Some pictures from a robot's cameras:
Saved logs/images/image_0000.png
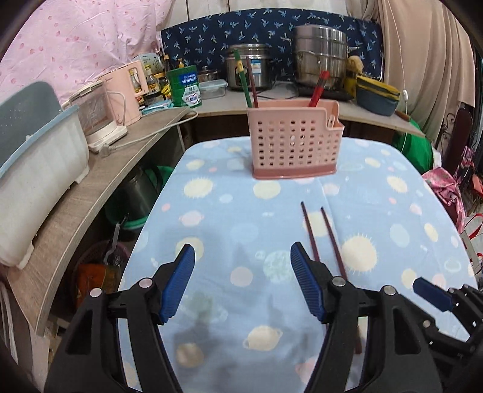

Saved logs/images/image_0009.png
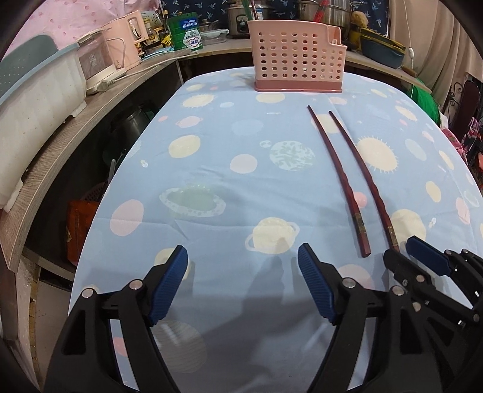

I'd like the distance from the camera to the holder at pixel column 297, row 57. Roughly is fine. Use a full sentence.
The distance from the camera to the holder at pixel column 297, row 57 is 25 centimetres.
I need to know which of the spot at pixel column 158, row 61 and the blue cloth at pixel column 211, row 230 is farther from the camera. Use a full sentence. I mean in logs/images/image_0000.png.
Between the spot at pixel column 158, row 61 and the blue cloth at pixel column 211, row 230, the more distant from the lens is the spot at pixel column 158, row 61.
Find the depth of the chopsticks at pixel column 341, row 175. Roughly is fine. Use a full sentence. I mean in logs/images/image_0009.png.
The chopsticks at pixel column 341, row 175 appear at a camera distance of 17 centimetres.
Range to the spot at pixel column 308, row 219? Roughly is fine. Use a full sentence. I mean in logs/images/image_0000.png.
The image puts the spot at pixel column 308, row 219 at a depth of 28 centimetres.
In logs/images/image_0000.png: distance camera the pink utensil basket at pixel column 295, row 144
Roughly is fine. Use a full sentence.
The distance from the camera to the pink utensil basket at pixel column 295, row 144 is 32 centimetres.
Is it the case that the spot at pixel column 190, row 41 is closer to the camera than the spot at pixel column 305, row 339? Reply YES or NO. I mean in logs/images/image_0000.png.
NO.
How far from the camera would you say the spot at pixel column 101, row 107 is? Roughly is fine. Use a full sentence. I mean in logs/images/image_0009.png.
The estimated depth of the spot at pixel column 101, row 107 from the camera is 25 centimetres.
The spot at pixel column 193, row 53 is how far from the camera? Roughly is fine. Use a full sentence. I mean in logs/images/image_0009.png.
The distance from the camera to the spot at pixel column 193, row 53 is 53 centimetres.
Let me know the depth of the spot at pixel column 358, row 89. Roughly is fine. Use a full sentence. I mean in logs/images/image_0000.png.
Looking through the camera, the spot at pixel column 358, row 89 is about 63 centimetres away.
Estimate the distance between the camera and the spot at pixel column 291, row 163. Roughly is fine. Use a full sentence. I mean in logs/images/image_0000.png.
Measured from the camera, the spot at pixel column 291, row 163 is 35 centimetres away.
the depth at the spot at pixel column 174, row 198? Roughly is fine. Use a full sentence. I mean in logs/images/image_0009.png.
Seen from the camera, the spot at pixel column 174, row 198 lies at a depth of 18 centimetres.
